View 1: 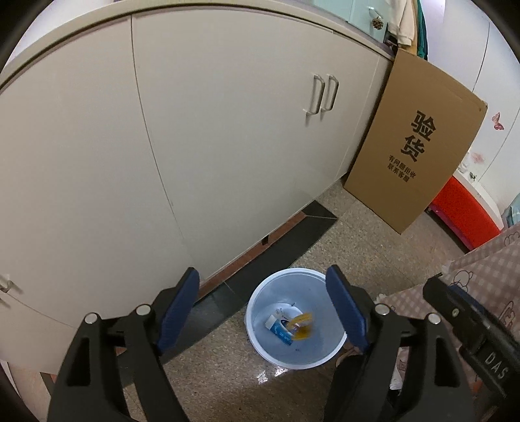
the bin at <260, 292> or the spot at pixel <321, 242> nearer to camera Going with the bin at <260, 292>.
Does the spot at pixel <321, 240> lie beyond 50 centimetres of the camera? yes
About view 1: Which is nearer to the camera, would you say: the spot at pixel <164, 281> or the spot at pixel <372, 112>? Looks like the spot at pixel <164, 281>.
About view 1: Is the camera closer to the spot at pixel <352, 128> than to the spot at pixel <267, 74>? no
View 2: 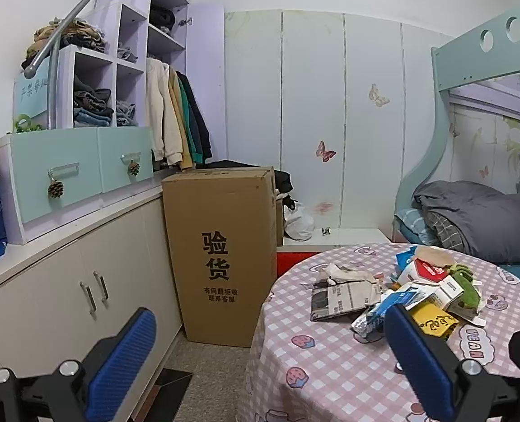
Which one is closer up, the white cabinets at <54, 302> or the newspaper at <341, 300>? The newspaper is nearer.
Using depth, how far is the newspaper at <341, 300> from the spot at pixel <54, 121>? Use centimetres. The distance is about 93.8 centimetres.
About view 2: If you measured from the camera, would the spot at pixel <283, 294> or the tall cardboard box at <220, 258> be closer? The spot at pixel <283, 294> is nearer the lens.
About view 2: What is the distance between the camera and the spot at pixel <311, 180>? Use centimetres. The depth is 173.3 centimetres.
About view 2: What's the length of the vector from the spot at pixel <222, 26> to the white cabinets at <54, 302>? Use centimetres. It comes to 171.7 centimetres.
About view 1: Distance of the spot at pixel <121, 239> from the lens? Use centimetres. Around 27.0 centimetres.
